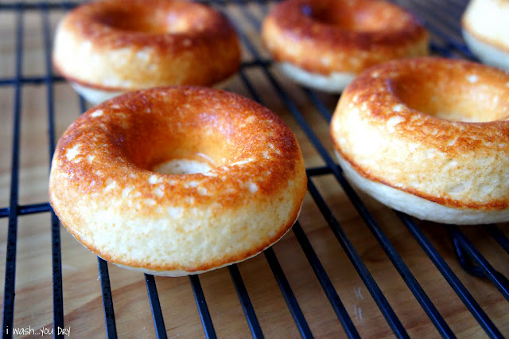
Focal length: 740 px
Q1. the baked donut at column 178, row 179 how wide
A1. 0.080 metres.

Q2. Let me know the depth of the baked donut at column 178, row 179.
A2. 0.226 metres.

